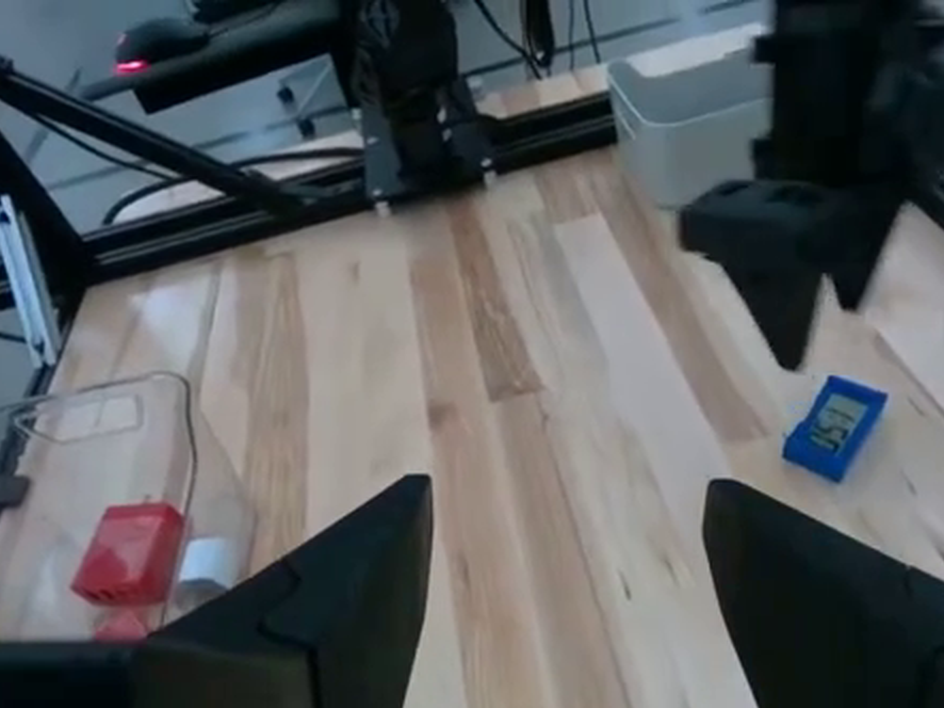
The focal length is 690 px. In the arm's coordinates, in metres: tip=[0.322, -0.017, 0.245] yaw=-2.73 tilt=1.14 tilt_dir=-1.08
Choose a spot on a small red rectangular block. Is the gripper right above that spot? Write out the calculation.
Small red rectangular block: at (124, 576)
Spot straight below the gripper: below the image
Offset right in the image ≈ -0.279 m
Offset up in the image ≈ 0.138 m
Image right, in the arm's axes = (cos(yaw), sin(yaw)) = (cos(-2.73), sin(-2.73)) = (-0.916, -0.400)
Image up, in the arm's axes = (-sin(yaw), cos(yaw)) = (0.400, -0.916)
Move = offset right × image right + offset up × image up = -0.279 × (-0.916, -0.400) + 0.138 × (0.400, -0.916) = (0.311, -0.015) m
New position = tip + move = (0.322, -0.017) + (0.311, -0.015) = (0.633, -0.032) m
Distance to move = √(0.311² + (-0.015)²) = 0.311 m
Lined up (within 0.02 m)? 0.311 ≥ 0.02, so no
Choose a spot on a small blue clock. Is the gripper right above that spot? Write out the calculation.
Small blue clock: at (825, 440)
Spot straight below the gripper: below the image
Offset right in the image ≈ 0.132 m
Offset up in the image ≈ 0.192 m
Image right, in the arm's axes = (cos(yaw), sin(yaw)) = (cos(-2.73), sin(-2.73)) = (-0.916, -0.400)
Image up, in the arm's axes = (-sin(yaw), cos(yaw)) = (0.400, -0.916)
Move = offset right × image right + offset up × image up = 0.132 × (-0.916, -0.400) + 0.192 × (0.400, -0.916) = (-0.044, -0.229) m
New position = tip + move = (0.322, -0.017) + (-0.044, -0.229) = (0.278, -0.246) m
Distance to move = √((-0.044)² + (-0.229)²) = 0.233 m
Lined up (within 0.02 m)? 0.233 ≥ 0.02, so no
